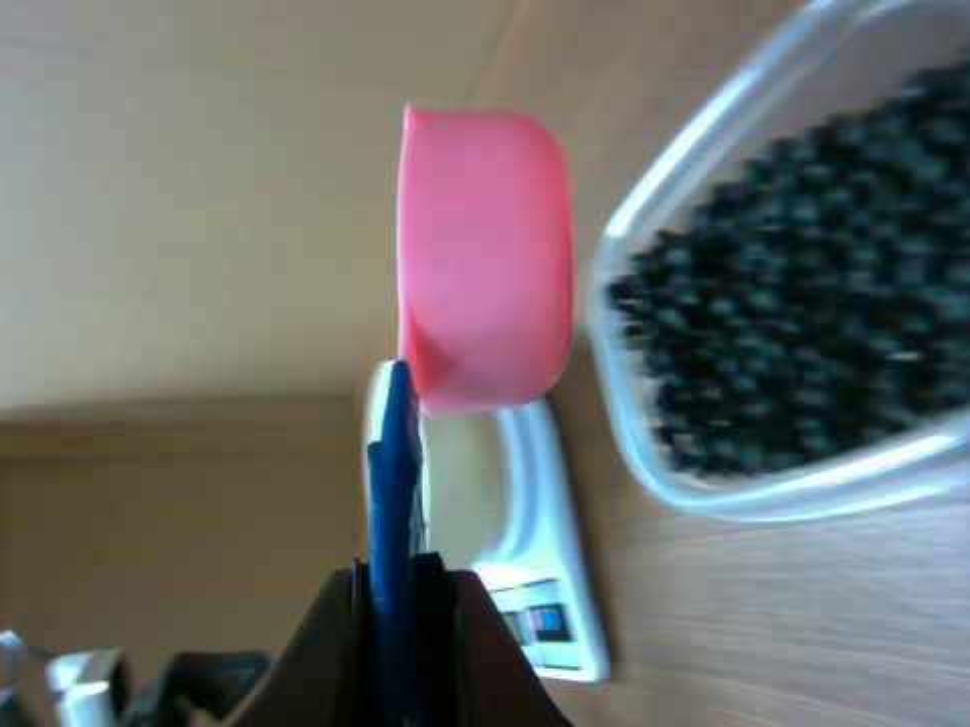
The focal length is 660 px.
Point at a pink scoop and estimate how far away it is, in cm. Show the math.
Position in the image: (486, 239)
Endpoints: (485, 112), (485, 408)
Size in pixels = 408 − 112 = 296 px
True size ≈ 6.0 cm
Depth = focal length × true size ÷ size in pixels = 660 × 6.0 ÷ 296 = 13.4 cm
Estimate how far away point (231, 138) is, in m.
0.606
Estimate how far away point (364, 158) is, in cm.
64.6
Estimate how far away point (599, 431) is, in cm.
40.0
